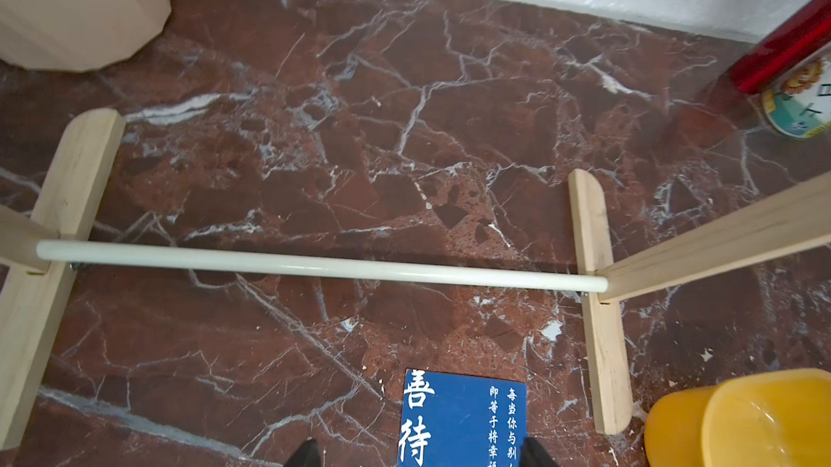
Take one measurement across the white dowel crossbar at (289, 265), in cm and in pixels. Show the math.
True span ≈ 41.4 cm
Edges: (36, 249), (607, 286)
Span in pixels = √((607 - 36)² + (286 - 249)²) = 572 px
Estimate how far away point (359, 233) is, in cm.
28.3
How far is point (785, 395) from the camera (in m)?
0.279
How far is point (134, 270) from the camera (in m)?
0.243
